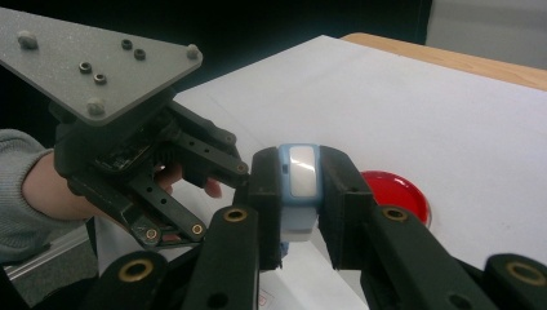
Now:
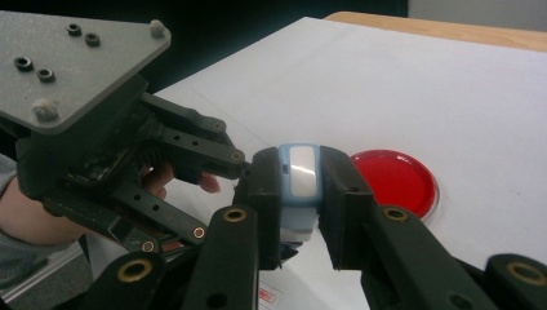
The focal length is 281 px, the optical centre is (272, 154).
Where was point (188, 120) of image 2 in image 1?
[204, 130]
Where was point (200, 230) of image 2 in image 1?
[198, 227]
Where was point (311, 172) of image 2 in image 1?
moved
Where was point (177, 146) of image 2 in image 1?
[190, 151]
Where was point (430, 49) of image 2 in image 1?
[440, 78]
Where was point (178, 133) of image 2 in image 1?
[193, 140]
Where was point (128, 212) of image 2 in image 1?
[140, 204]
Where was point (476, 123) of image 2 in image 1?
[476, 154]
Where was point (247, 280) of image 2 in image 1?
on the gripper
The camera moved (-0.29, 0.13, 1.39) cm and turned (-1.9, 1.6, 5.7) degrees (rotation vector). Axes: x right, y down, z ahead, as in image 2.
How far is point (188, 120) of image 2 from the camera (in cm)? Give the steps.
Match in image 1: (204, 130)
Lens distortion: small
Without the rotation = (204, 130) rotated by (1.9, -1.6, -5.7) degrees = (193, 128)
Shift in y = 128 − 120 = 8 px, too small to triangulate
Depth ≈ 15.4 cm
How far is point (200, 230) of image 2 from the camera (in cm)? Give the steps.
Match in image 1: (198, 227)
Lens distortion: small
Without the rotation = (198, 227) rotated by (1.9, -1.6, -5.7) degrees = (197, 225)
Shift in y = 225 − 230 = -5 px, too small to triangulate
Depth ≈ 12.9 cm
